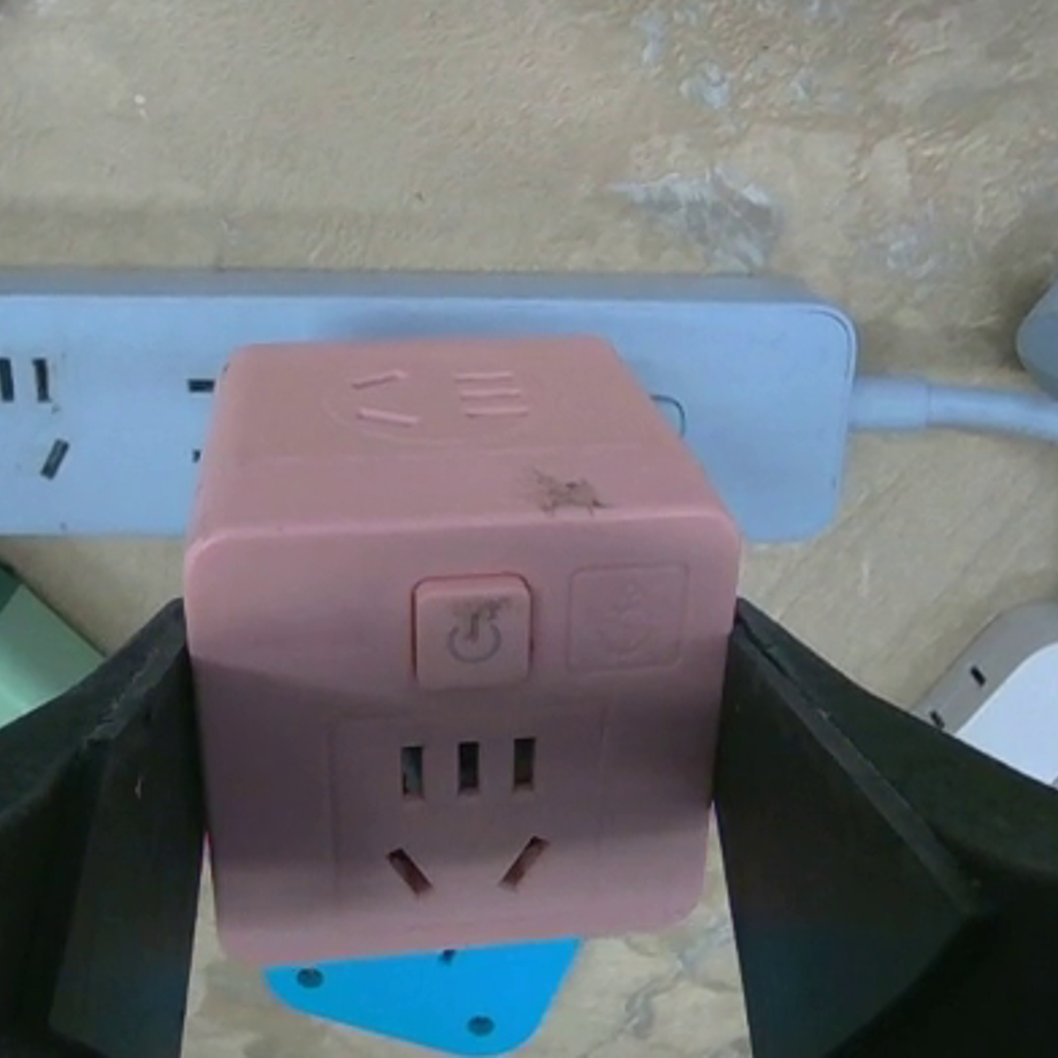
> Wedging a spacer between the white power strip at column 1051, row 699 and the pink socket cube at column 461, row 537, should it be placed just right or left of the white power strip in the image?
left
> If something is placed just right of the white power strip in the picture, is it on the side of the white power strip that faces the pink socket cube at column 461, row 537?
no
